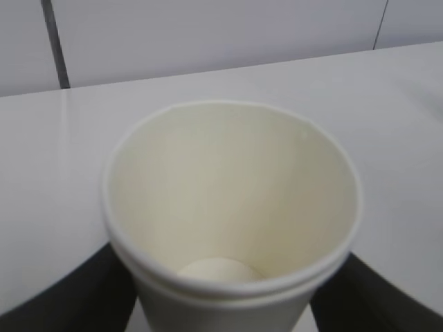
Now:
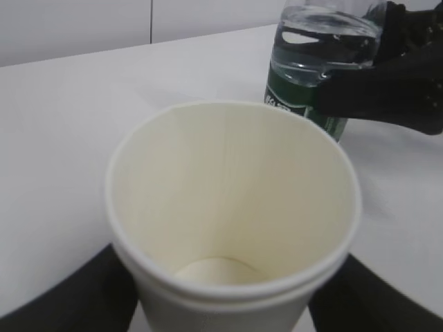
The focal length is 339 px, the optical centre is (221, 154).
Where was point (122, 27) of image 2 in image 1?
[354, 33]
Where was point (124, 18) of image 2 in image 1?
[358, 24]
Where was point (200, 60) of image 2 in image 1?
[437, 67]
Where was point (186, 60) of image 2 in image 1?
[421, 67]
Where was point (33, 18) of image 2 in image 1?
[287, 25]
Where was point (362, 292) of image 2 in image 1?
on the gripper
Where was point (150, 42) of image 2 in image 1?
[374, 48]
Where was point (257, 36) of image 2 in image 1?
out of view
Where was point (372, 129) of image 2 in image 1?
out of view
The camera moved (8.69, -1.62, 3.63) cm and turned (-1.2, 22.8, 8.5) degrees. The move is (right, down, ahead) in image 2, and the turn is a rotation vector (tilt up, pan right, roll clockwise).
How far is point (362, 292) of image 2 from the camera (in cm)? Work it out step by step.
In image 1: it moves with the camera, so can't triangulate
Depth: about 8.1 cm
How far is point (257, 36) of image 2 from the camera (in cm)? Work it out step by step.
In image 1: out of view, so can't triangulate
Depth: about 56.5 cm
